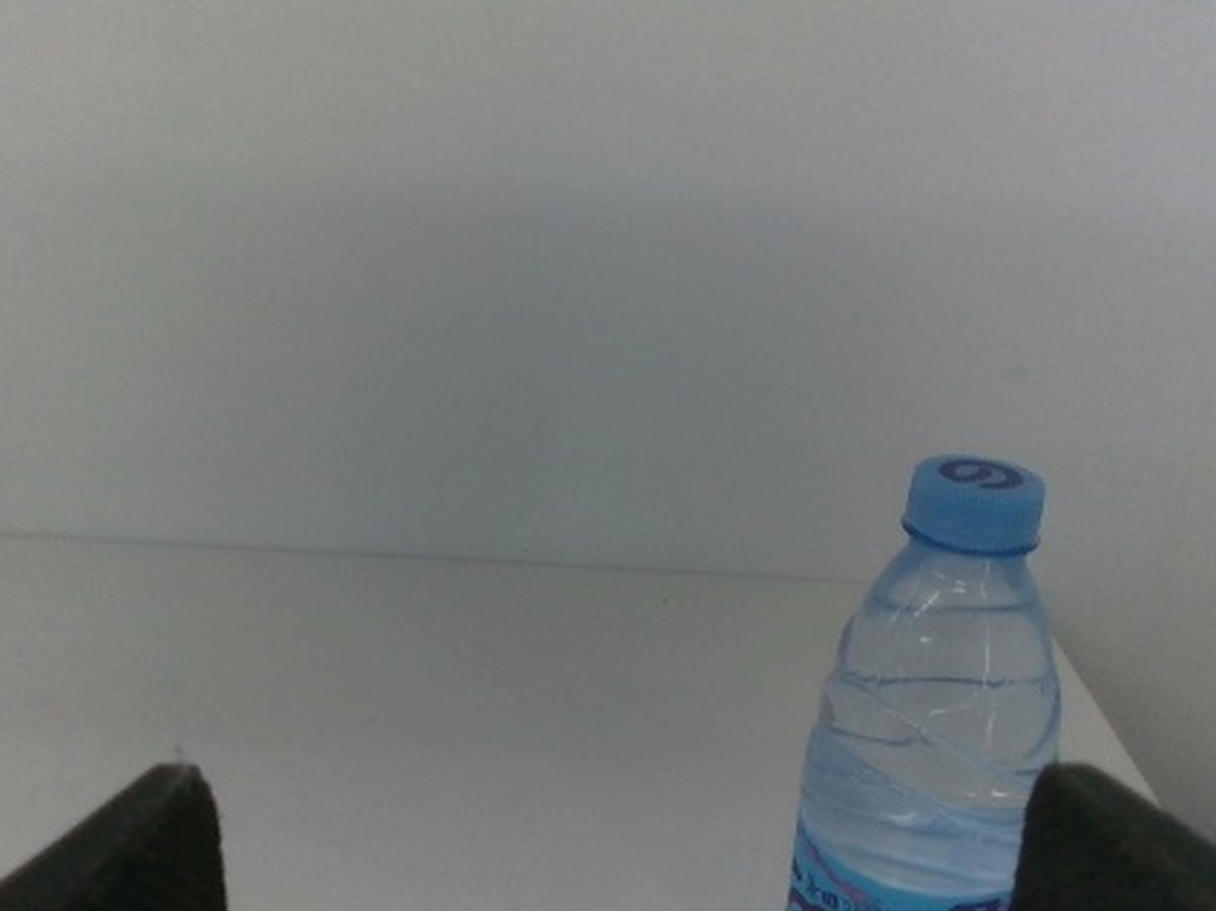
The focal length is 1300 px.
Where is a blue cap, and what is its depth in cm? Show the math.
Pixel: (975, 498)
Endpoints: (910, 494), (1038, 515)
Span in pixels = sqrt((1038 - 910)^2 + (515 - 494)^2) = 130 px
Actual span: about 2.9 cm
Depth = focal length * actual span / span in pixels = 1300 * 2.9 / 130 = 29.0 cm
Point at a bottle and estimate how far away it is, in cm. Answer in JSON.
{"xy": [932, 745], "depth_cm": 32.4}
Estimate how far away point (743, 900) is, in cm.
41.9
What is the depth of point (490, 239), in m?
0.592
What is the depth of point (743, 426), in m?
0.621
